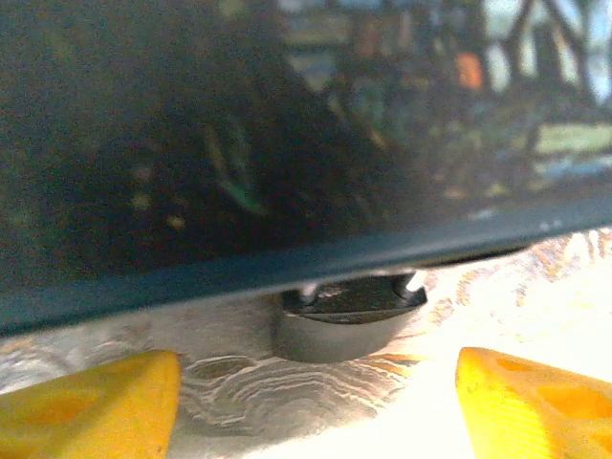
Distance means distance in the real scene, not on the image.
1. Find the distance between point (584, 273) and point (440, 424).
~0.068 m
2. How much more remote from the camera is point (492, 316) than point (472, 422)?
~0.030 m
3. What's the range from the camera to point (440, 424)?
~0.112 m
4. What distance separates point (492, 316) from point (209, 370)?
~0.085 m
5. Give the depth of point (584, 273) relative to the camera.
~0.122 m
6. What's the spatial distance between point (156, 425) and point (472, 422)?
~0.071 m
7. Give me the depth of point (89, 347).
~0.093 m
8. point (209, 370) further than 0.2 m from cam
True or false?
False
